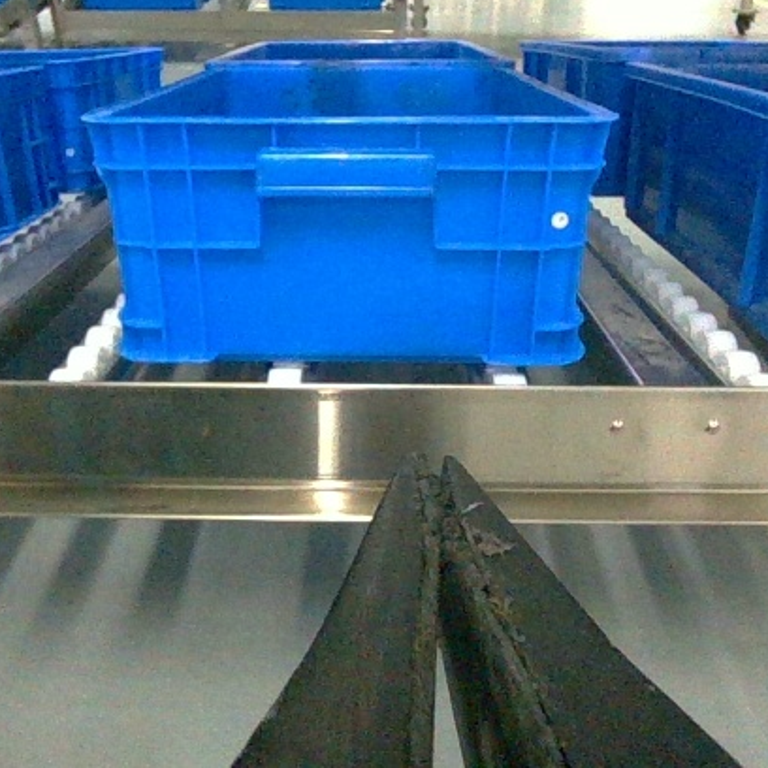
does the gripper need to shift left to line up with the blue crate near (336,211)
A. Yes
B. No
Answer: A. Yes
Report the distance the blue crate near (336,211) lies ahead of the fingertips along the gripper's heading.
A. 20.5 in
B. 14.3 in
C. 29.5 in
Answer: B. 14.3 in
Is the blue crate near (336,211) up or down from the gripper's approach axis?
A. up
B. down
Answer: B. down
